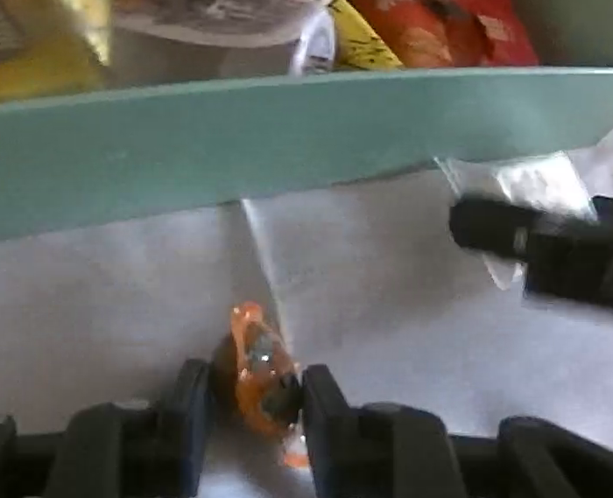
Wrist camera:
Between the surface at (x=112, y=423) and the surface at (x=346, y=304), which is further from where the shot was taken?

the surface at (x=346, y=304)

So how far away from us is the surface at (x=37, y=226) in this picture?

approximately 16.7 centimeters

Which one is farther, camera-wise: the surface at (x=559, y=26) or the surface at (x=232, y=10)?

the surface at (x=559, y=26)

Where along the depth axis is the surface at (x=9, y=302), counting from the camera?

approximately 16.1 centimeters

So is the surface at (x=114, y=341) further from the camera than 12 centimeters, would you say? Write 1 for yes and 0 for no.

1

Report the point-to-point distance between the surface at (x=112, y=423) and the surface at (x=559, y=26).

approximately 29.0 centimeters

